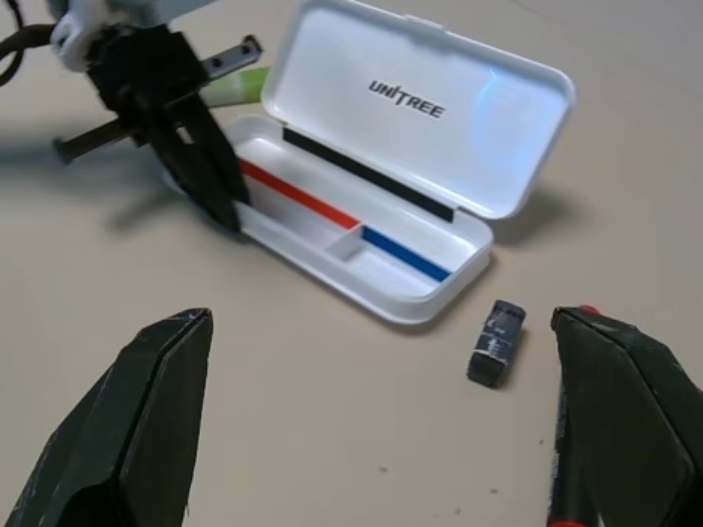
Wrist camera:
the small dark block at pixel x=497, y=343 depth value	26.9 cm
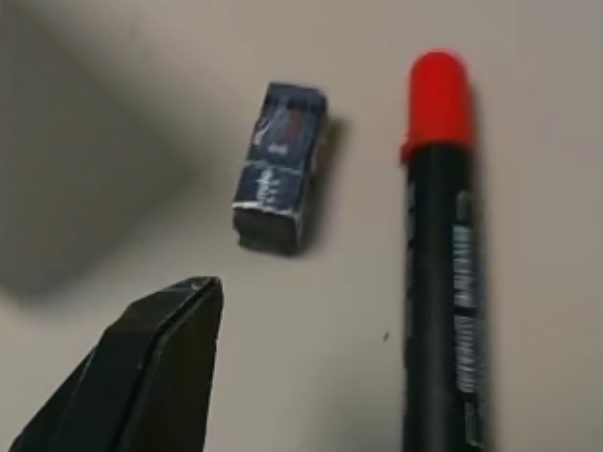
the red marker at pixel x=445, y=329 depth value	16.6 cm
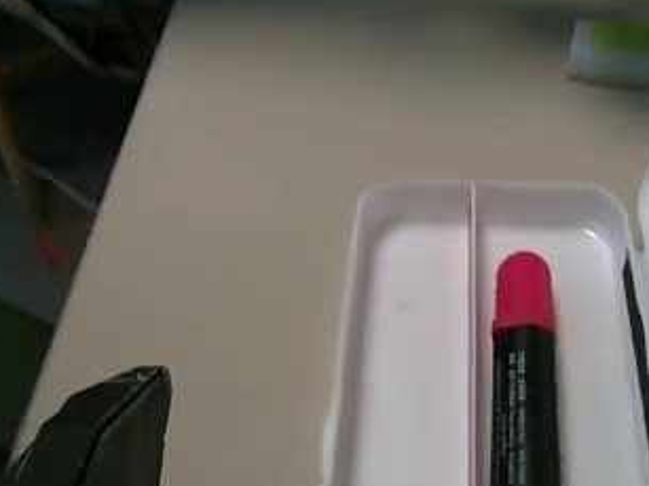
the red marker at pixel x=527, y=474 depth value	19.8 cm
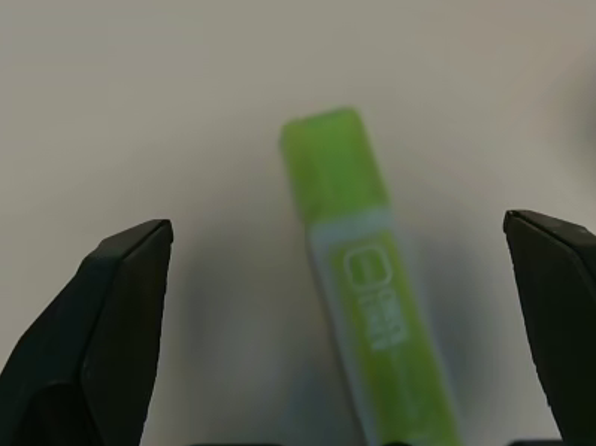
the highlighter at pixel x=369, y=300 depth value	15.5 cm
